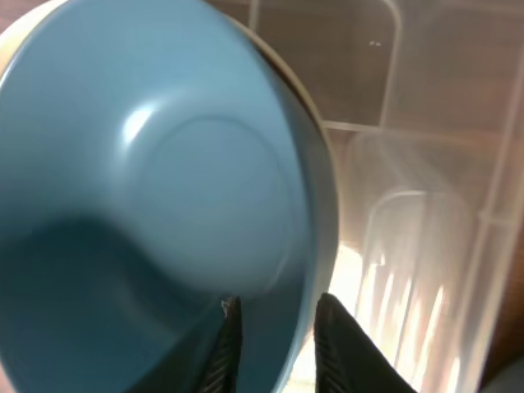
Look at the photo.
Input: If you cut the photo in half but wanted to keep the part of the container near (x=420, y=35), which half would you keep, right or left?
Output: Right.
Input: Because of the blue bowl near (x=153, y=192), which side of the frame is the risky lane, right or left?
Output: Left.
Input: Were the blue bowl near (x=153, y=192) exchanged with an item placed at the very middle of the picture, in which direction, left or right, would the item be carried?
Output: Left.
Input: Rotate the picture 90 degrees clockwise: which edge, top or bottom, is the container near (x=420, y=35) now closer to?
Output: Bottom.
